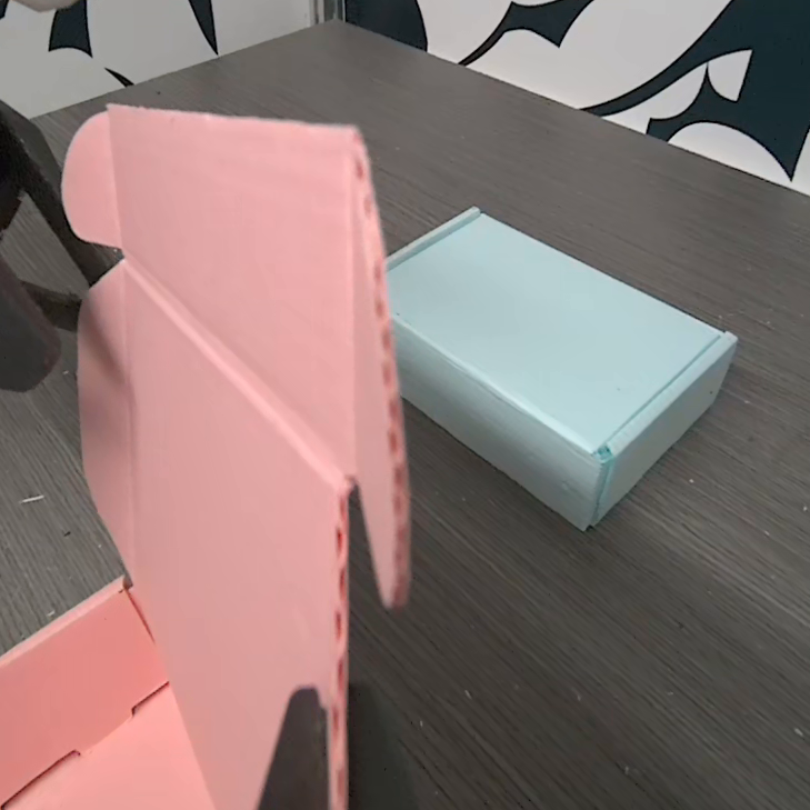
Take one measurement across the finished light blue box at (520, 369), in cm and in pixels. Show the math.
Physical size ≈ 10.7 cm
Edge pixels: (466, 443), (594, 270)
Size in the image = sqrt((594 - 466)^2 + (443 - 270)^2) = 215 px
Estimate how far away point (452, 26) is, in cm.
75.8
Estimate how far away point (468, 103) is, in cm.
65.2
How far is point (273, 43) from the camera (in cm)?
78.8
